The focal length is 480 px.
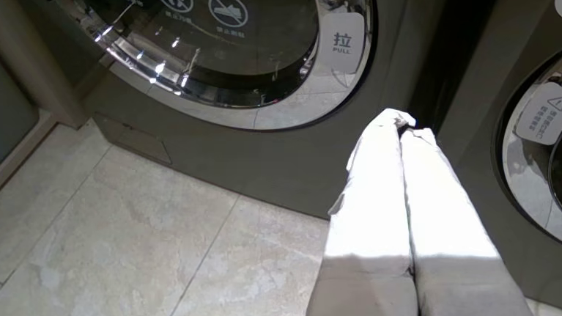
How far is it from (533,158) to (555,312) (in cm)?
57.2

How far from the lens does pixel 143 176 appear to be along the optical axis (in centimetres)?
127.8

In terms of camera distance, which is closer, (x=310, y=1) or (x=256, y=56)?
(x=310, y=1)

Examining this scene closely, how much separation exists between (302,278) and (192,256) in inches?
10.44

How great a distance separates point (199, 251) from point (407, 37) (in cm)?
76.9

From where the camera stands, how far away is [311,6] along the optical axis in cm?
60.0

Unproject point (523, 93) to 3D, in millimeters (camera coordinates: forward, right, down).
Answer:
(539, 292, -78)

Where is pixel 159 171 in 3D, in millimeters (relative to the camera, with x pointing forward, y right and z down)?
(1279, -305, 37)

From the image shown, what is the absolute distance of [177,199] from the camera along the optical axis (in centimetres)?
123.3

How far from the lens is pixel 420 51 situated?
584 millimetres

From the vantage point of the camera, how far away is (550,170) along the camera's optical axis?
2.013ft

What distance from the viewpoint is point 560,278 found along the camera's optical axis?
868mm

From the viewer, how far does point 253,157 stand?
0.99m

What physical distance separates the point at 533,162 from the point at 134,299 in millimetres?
886

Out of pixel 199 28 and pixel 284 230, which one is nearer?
pixel 199 28

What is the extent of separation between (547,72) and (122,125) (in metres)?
0.93

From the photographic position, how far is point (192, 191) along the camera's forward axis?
1.24m

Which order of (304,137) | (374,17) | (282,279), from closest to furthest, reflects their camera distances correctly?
1. (374,17)
2. (304,137)
3. (282,279)

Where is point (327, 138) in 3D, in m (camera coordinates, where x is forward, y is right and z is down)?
(0.827, 0.081, -0.034)

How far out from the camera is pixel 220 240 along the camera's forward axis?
3.815 ft

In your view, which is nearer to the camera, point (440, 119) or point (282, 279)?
point (440, 119)

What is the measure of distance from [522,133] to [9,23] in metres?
0.96

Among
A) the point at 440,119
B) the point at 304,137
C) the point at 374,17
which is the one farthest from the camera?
the point at 304,137
